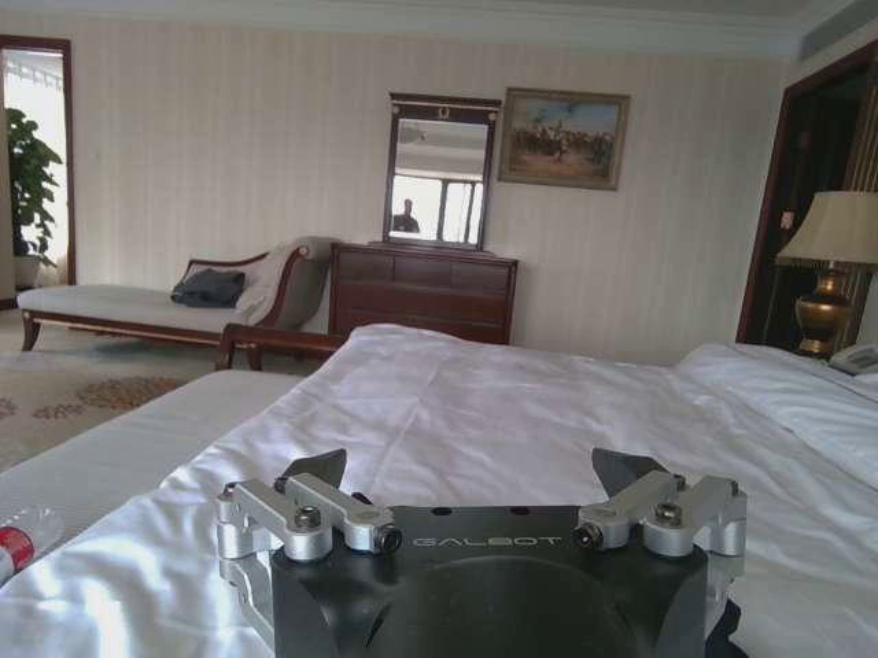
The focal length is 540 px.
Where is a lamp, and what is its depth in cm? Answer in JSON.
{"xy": [837, 233], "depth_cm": 224.4}
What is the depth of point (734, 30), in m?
3.386
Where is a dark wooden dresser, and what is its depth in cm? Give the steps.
Location: (449, 291)
Opposite edges: (330, 288), (511, 296)
Size in pixels = sqrt((511 - 330)**2 + (296 - 288)**2) = 181 px
Real size ~ 113.4 cm
Distance = focal length * real size / size in pixels = 540 * 113.4 / 181 = 338.3 cm
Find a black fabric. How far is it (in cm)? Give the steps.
Location: (211, 288)
Opposite edges: (174, 287), (243, 287)
Size in pixels = 243 - 174 = 69 px
Real size ~ 44.3 cm
Distance = focal length * real size / size in pixels = 540 * 44.3 / 69 = 346.7 cm
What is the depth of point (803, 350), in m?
2.416
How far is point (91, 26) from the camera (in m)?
3.755
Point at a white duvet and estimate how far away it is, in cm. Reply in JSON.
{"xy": [443, 421], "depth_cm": 101.8}
